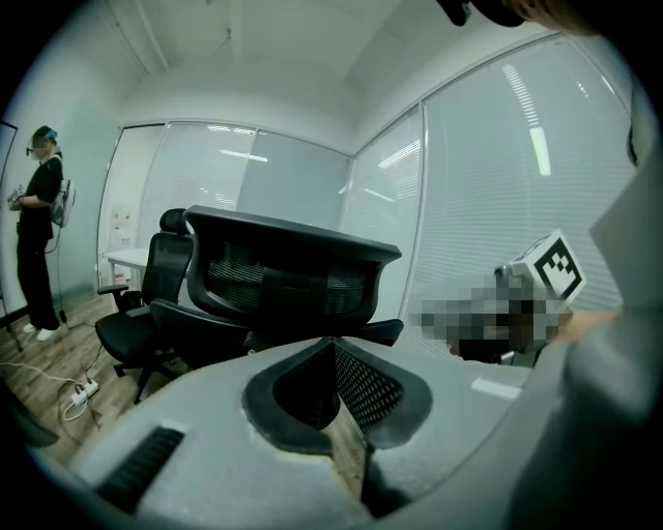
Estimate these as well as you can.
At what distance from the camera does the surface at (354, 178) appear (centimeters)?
Looks like 188.8 cm.
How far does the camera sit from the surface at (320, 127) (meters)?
The depth is 1.864 m.
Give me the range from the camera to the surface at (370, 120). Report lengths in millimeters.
Depth: 1691 mm.
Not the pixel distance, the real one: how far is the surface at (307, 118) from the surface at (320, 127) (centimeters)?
They're about 24.3 cm apart.
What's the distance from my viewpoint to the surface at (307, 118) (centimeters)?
About 177.2 cm from the camera.
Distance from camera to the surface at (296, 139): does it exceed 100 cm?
Yes
